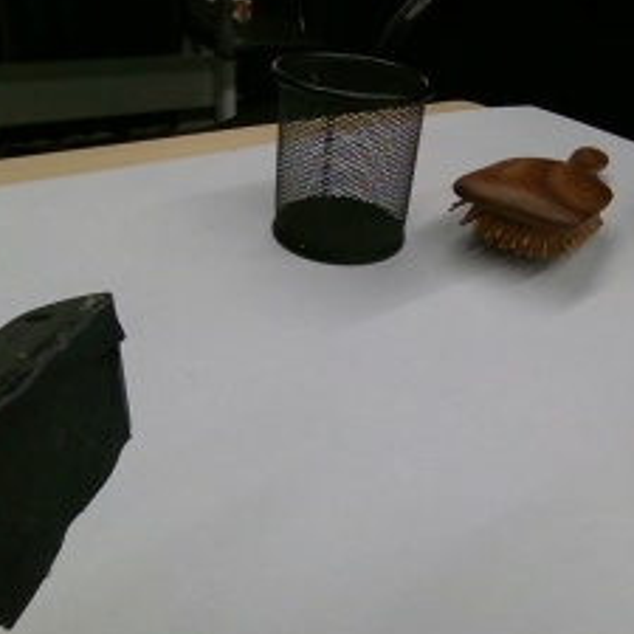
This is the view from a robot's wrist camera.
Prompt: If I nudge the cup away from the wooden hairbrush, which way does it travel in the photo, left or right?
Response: left

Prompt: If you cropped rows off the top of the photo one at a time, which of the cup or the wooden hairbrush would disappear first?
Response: the cup

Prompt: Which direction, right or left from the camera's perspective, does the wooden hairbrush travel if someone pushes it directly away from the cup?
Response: right

